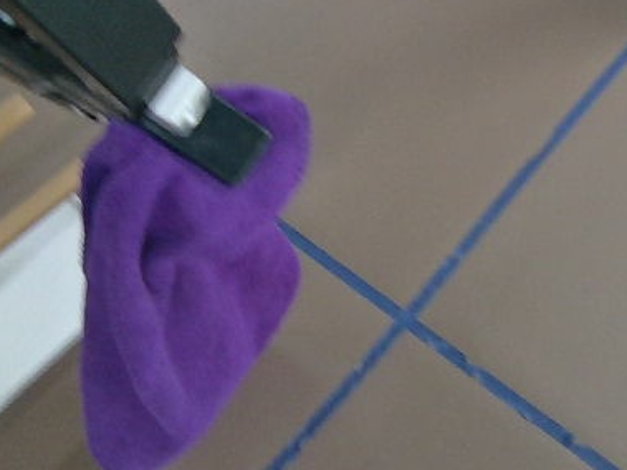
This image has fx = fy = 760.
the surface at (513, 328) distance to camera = 19.7 in
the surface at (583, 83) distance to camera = 23.3 in
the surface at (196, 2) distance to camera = 25.9 in
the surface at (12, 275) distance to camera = 21.2 in
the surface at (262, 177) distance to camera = 11.0 in
